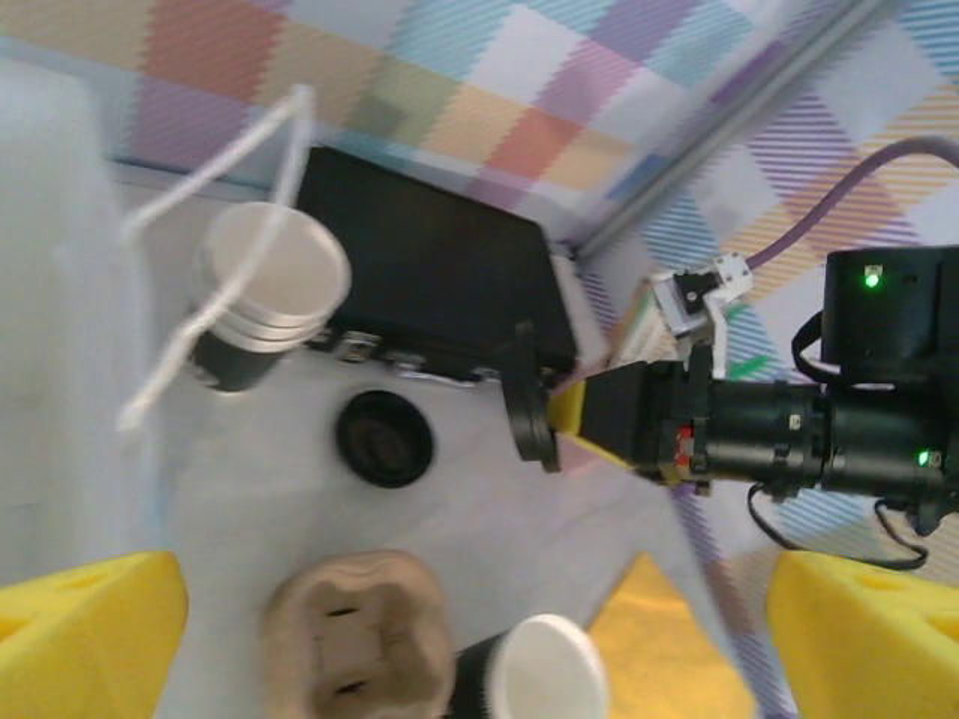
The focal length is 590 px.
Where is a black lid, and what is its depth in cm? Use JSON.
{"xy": [384, 438], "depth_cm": 51.2}
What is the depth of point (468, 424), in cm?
58.4
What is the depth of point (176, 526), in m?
0.394
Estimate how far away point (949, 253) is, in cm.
26.1
